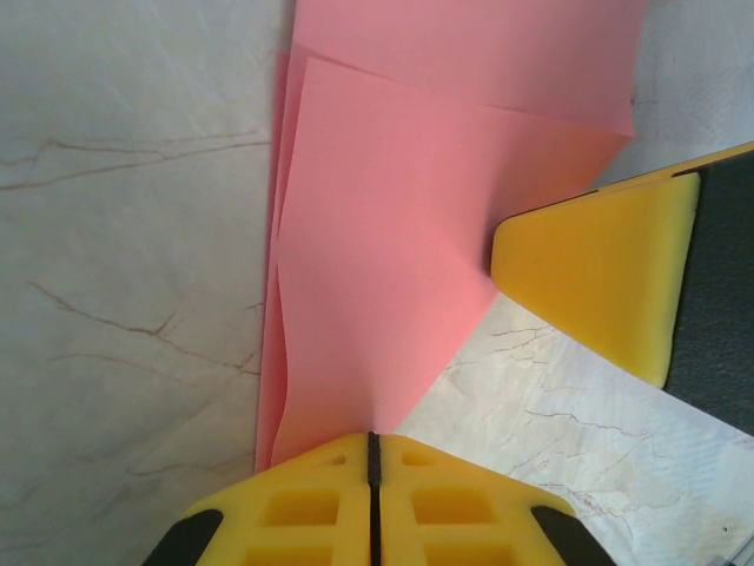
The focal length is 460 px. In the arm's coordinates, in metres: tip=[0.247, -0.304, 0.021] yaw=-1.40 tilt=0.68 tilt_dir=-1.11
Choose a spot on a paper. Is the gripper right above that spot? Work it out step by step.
Paper: pixel (398, 179)
Going straight down, the gripper lands at: (362, 450)
Gap right in the picture ≈ 0.008 m
Gap up in the picture ≈ 0.054 m
Picture right, in the arm's axes = (cos(yaw), sin(yaw)) = (cos(-1.40), sin(-1.40)) = (0.170, -0.985)
Picture up, in the arm's axes = (-sin(yaw), cos(yaw)) = (0.985, 0.170)
Move = gap right * picture right + gap up * picture up = 0.008 * (0.170, -0.985) + 0.054 * (0.985, 0.170) = (0.055, 0.001) m
Target = tip + move = (0.247, -0.304) + (0.055, 0.001) = (0.302, -0.303) m
Distance to move = sqrt(0.055^2 + 0.001^2) = 0.055 m
Lined up (within 0.02 m)? 0.055 >= 0.02, so no
